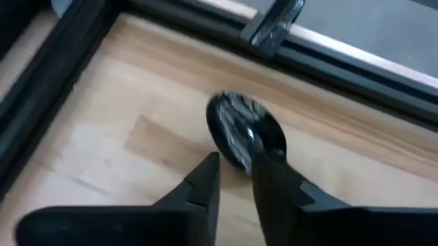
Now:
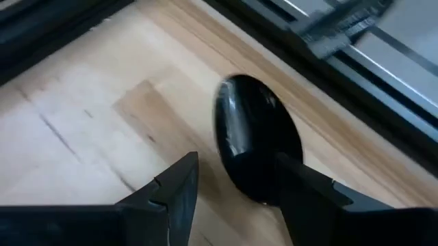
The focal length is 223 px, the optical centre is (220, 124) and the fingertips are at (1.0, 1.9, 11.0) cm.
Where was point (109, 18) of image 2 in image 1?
[84, 72]
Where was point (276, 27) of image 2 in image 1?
[231, 37]
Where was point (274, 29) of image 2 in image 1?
[230, 39]
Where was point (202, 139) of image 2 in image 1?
[205, 146]
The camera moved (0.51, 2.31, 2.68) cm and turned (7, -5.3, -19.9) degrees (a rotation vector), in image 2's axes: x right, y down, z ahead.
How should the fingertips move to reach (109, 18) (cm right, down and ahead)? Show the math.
Same point in image 1: (84, 72)
Lens distortion: small
Without the rotation = (84, 72) rotated by (-7, 5.3, 19.9) degrees = (133, 65)
Parallax in y = 65 − 18 = 47 px
Pixels from centre = 65 − 124 = -59 px
Depth = (focal length × move down − pixels from centre × move ahead) / parallax = (223 × 2.31 − (-59) × 2.68) / 47 = (515.13 − (-158.12)) / 47 = 673.25 / 47 = 14.3 cm
Right of the camera = (x − centre x) × depth / focal length = (109 − 220) × 14.3 / 223 = -7.1 cm
Down from the camera = (y − centre y) × depth / focal length = (18 − 124) × 14.3 / 223 = -6.8 cm
Offset = (right, down, depth) − fingertips = (-7.1, -6.8, 14.3) − (1.0, 1.9, 11.0) = (-8.1, -8.7, 3.3) cm
If I closed now, would that point be between the fingertips? no
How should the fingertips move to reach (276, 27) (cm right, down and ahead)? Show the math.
Same point in image 1: (231, 37)
Lens distortion: small
Without the rotation = (231, 37) rotated by (-7, 5.3, 19.9) degrees = (274, 78)
Parallax in y = 78 − 27 = 51 px
Pixels from centre = 78 − 124 = -46 px
Depth = (focal length × move down − pixels from centre × move ahead) / parallax = (223 × 2.31 − (-46) × 2.68) / 51 = (515.13 − (-123.28)) / 51 = 638.41 / 51 = 12.5 cm
Right of the camera = (x − centre x) × depth / focal length = (276 − 220) × 12.5 / 223 = 3.1 cm
Down from the camera = (y − centre y) × depth / focal length = (27 − 124) × 12.5 / 223 = -5.4 cm
Offset = (right, down, depth) − fingertips = (3.1, -5.4, 12.5) − (1.0, 1.9, 11.0) = (2.1, -7.3, 1.5) cm
If I closed now, would that point be between the fingertips? no
